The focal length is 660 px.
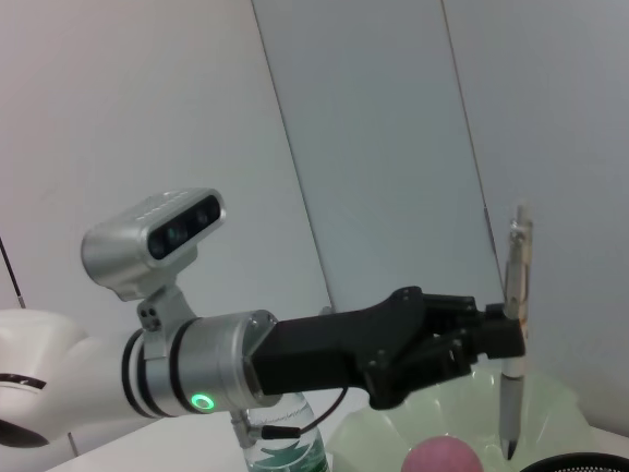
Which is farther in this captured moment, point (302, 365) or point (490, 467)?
point (490, 467)

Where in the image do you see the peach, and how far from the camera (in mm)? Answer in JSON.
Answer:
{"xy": [442, 468], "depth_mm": 502}

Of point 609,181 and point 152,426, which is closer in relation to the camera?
point 609,181

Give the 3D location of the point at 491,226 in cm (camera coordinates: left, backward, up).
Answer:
(-17.1, -63.7, 1.0)

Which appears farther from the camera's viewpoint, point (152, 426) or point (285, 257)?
point (285, 257)

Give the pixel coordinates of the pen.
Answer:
(511, 403)

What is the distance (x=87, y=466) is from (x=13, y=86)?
46.7 cm

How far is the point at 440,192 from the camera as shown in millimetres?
694

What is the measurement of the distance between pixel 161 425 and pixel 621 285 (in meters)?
0.608

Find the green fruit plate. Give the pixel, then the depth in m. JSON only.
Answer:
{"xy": [556, 415], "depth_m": 0.557}

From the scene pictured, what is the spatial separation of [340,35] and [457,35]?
0.207 meters

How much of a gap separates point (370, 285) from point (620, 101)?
0.481 metres

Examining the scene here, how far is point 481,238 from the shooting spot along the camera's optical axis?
65.7cm

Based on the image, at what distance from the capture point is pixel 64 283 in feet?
2.801

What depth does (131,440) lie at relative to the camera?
2.810ft

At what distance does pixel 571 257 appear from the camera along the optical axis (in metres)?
0.559

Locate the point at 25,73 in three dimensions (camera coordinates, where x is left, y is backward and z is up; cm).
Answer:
(34.9, -82.0, 19.7)

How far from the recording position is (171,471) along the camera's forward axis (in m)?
0.741

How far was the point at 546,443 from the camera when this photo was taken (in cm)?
55.7

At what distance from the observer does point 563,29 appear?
0.499 metres
